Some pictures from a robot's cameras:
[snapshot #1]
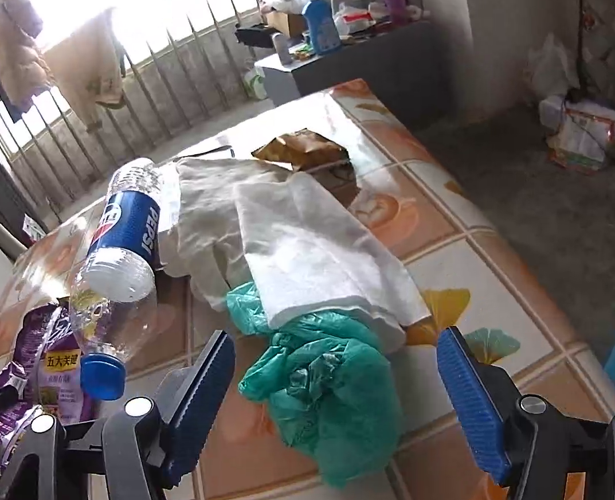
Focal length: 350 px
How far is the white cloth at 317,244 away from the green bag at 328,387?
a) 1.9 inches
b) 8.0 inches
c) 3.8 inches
c
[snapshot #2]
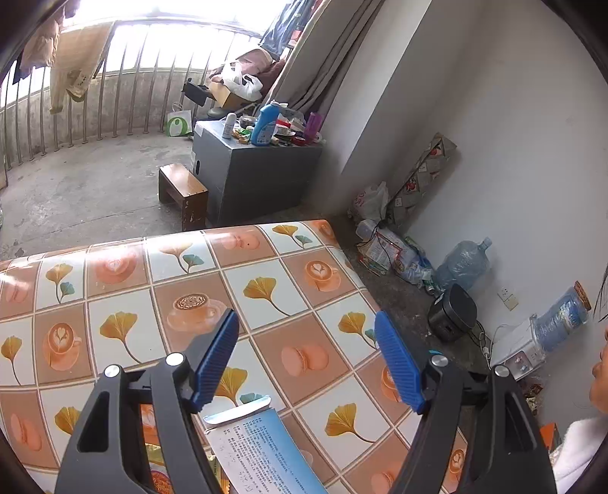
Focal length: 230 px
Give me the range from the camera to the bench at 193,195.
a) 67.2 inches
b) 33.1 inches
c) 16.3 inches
b
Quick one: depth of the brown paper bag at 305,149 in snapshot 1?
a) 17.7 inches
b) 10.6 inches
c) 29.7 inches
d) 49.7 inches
b
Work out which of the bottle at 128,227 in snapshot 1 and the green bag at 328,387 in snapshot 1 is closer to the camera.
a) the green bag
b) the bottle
a
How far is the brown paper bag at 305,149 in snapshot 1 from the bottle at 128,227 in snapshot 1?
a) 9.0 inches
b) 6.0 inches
b
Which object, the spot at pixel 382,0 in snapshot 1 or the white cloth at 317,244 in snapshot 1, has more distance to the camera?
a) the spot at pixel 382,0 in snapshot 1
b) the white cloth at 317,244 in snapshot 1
a
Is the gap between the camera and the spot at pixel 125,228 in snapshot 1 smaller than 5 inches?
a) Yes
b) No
b
